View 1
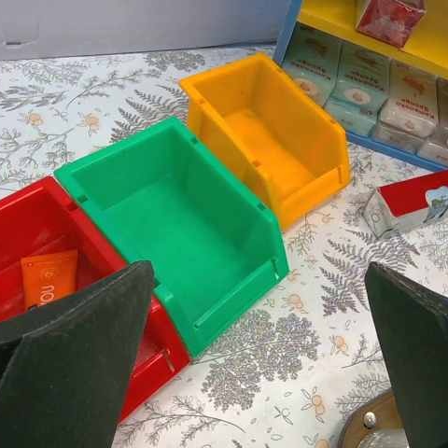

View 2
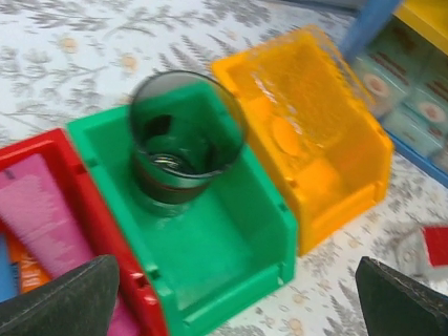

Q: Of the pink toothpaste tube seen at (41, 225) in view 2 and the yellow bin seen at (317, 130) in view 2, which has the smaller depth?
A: It's the pink toothpaste tube.
